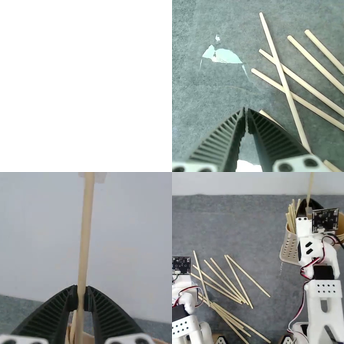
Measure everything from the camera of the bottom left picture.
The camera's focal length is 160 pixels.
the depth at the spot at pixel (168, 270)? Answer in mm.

410 mm

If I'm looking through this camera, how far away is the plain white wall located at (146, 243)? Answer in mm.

385 mm

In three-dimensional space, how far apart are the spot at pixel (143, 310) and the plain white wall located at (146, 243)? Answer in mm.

208 mm

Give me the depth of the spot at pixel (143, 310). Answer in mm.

468 mm

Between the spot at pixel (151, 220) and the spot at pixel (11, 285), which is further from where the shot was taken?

The spot at pixel (11, 285)

